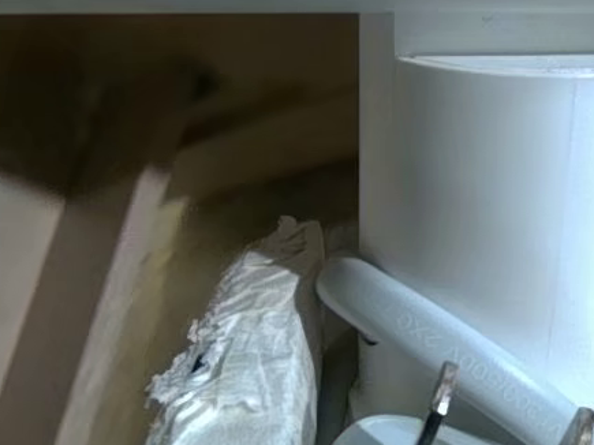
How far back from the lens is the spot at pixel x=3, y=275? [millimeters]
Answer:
662 millimeters
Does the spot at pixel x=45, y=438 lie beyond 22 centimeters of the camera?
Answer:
yes
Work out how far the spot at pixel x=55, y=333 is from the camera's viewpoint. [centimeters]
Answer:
60.2 centimeters
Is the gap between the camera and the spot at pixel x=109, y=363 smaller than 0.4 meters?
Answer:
no
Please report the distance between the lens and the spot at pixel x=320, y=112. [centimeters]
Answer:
55.0 centimeters
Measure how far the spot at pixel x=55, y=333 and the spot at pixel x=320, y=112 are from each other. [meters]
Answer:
0.230 meters
